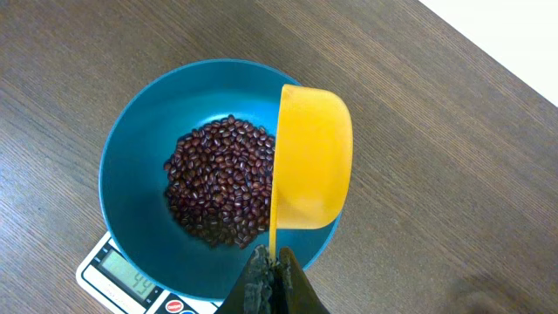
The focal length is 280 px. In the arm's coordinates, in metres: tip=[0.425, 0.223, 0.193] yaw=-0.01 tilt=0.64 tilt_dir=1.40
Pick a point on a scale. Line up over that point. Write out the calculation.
Scale: at (109, 278)
Going straight down, the gripper lands at: (255, 232)
Gap right in the image ≈ -0.128 m
Gap up in the image ≈ -0.042 m
Image right, in the arm's axes = (cos(yaw), sin(yaw)) = (cos(-0.01), sin(-0.01)) = (1.000, -0.010)
Image up, in the arm's axes = (-sin(yaw), cos(yaw)) = (0.010, 1.000)
Move = gap right × image right + gap up × image up = -0.128 × (1.000, -0.010) + (-0.042) × (0.010, 1.000) = (-0.128, -0.041) m
Goal = tip + move = (0.425, 0.223) + (-0.128, -0.041) = (0.297, 0.182) m
Distance to move = √((-0.128)² + (-0.041)²) = 0.134 m
Lined up before the move (within 0.02 m)? 0.134 ≥ 0.02, so no
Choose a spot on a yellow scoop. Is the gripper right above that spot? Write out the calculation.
Yellow scoop: at (315, 127)
Going straight down, the gripper lands at: (255, 232)
Gap right in the image ≈ 0.015 m
Gap up in the image ≈ 0.046 m
Image right, in the arm's axes = (cos(yaw), sin(yaw)) = (cos(-0.01), sin(-0.01)) = (1.000, -0.010)
Image up, in the arm's axes = (-sin(yaw), cos(yaw)) = (0.010, 1.000)
Move = gap right × image right + gap up × image up = 0.015 × (1.000, -0.010) + 0.046 × (0.010, 1.000) = (0.015, 0.046) m
Goal = tip + move = (0.425, 0.223) + (0.015, 0.046) = (0.440, 0.269) m
Distance to move = √(0.015² + 0.046²) = 0.048 m
Lined up (within 0.02 m)? 0.048 ≥ 0.02, so no
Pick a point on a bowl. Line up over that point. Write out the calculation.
Bowl: at (214, 88)
Going straight down, the gripper lands at: (255, 232)
Gap right in the image ≈ -0.038 m
Gap up in the image ≈ 0.118 m
Image right, in the arm's axes = (cos(yaw), sin(yaw)) = (cos(-0.01), sin(-0.01)) = (1.000, -0.010)
Image up, in the arm's axes = (-sin(yaw), cos(yaw)) = (0.010, 1.000)
Move = gap right × image right + gap up × image up = -0.038 × (1.000, -0.010) + 0.118 × (0.010, 1.000) = (-0.037, 0.118) m
Goal = tip + move = (0.425, 0.223) + (-0.037, 0.118) = (0.388, 0.341) m
Distance to move = √((-0.037)² + 0.118²) = 0.124 m
Lined up before the move (within 0.02 m)? 0.124 ≥ 0.02, so no
